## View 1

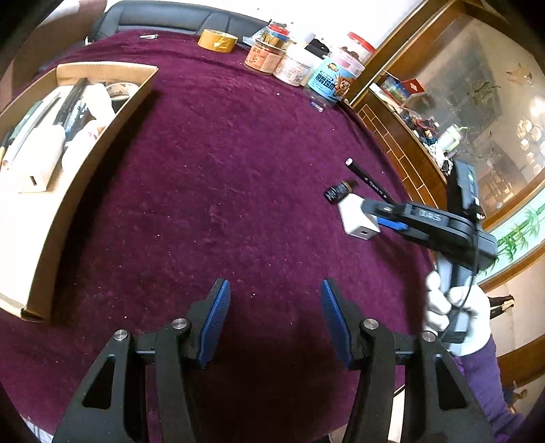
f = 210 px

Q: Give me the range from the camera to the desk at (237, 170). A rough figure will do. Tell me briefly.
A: It's roughly 8 inches from the lens.
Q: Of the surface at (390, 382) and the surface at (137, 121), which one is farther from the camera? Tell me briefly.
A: I'd go with the surface at (137, 121).
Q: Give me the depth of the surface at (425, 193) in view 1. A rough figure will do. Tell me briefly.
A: It's about 32 inches away.
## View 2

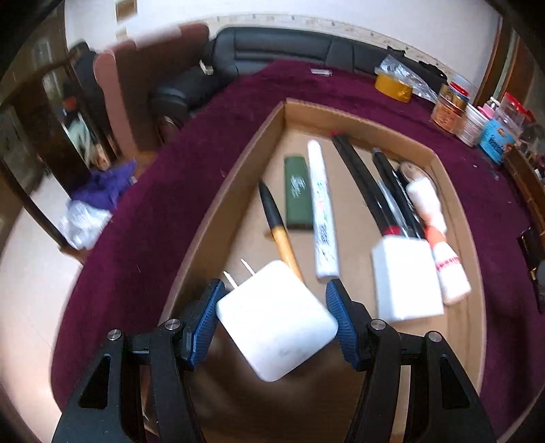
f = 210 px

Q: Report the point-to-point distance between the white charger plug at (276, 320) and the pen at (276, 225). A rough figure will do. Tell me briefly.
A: Straight line: 3 inches.
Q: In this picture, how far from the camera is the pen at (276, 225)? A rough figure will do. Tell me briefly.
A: 6 inches or so.
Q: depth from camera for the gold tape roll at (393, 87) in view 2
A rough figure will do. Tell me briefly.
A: It's roughly 15 inches from the lens.
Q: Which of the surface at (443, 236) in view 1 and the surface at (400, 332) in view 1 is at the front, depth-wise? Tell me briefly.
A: The nearer one is the surface at (443, 236) in view 1.
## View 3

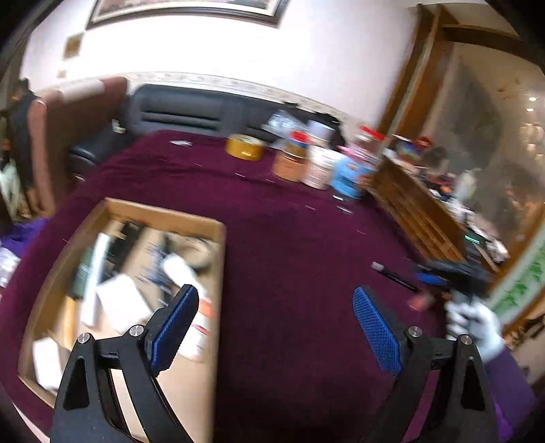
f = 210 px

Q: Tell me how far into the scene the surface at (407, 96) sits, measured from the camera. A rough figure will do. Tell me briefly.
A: 45 inches from the camera.
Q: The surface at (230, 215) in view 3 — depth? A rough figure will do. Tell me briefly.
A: Approximately 15 inches.
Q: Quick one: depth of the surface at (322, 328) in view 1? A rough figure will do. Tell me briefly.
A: The camera is 7 inches from the surface at (322, 328) in view 1.
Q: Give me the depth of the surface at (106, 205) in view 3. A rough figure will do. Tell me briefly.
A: Its depth is about 10 inches.
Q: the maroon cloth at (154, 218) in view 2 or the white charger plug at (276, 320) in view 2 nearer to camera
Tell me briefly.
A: Looks like the white charger plug.
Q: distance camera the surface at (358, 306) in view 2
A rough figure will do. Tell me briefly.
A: About 3 inches from the camera.
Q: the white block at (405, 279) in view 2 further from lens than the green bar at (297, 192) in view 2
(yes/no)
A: No
